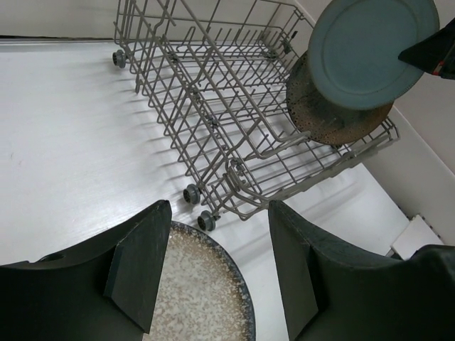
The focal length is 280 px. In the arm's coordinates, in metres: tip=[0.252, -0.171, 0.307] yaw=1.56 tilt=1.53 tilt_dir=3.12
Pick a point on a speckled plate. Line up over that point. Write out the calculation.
Speckled plate: at (204, 303)
Going straight down, the gripper lands at: (137, 308)
Error right in the picture ≈ 0.093 m
Error up in the picture ≈ 0.013 m
Picture right, in the arm's axes = (cos(yaw), sin(yaw)) = (cos(1.56), sin(1.56)) = (0.011, 1.000)
Picture up, in the arm's axes = (-sin(yaw), cos(yaw)) = (-1.000, 0.011)
Move = error right × picture right + error up × picture up = 0.093 × (0.011, 1.000) + 0.013 × (-1.000, 0.011) = (-0.012, 0.093) m
Goal = tip + move = (0.252, -0.171) + (-0.012, 0.093) = (0.240, -0.078) m
Distance to move = √((-0.012)² + 0.093²) = 0.094 m
Lined up before moving (within 0.02 m)? 0.094 ≥ 0.02, so no
